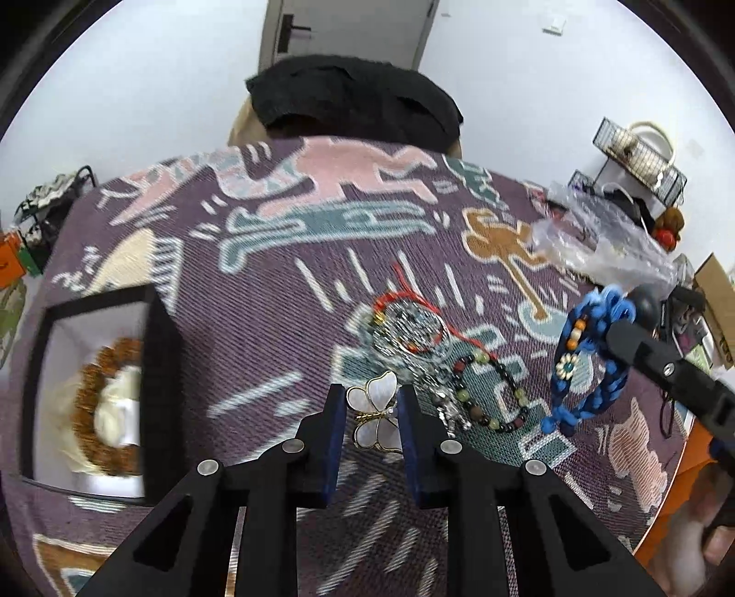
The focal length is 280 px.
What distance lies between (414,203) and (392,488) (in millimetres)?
308

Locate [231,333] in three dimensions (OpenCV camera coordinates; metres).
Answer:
(-0.096, 0.010, 0.180)

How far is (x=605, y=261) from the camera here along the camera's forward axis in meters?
0.266

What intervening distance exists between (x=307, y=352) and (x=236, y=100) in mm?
1364

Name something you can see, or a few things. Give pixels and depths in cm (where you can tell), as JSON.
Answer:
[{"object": "black open box", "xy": [92, 382]}, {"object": "brown bead bracelet", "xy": [99, 408]}, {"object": "red cord bracelet", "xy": [410, 317]}, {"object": "white butterfly brooch", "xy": [375, 415], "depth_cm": 12.5}, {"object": "dark beaded bracelet", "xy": [493, 389]}, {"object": "clear plastic bag", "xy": [606, 244]}]

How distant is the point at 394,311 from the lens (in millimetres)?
208

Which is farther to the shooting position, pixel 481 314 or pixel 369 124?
pixel 369 124

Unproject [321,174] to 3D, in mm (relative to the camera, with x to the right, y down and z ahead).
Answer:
(-62, -185, 325)

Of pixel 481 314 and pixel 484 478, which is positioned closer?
pixel 484 478

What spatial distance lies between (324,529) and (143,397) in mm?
113

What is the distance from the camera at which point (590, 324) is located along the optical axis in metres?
0.106

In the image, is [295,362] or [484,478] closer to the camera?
[484,478]

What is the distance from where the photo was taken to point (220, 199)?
26.8cm

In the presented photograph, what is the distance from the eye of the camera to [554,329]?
25.0 cm

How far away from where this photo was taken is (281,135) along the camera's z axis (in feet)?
1.434

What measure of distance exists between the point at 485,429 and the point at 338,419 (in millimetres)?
126

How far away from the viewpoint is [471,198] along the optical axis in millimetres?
378

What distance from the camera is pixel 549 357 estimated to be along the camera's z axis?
0.225 metres
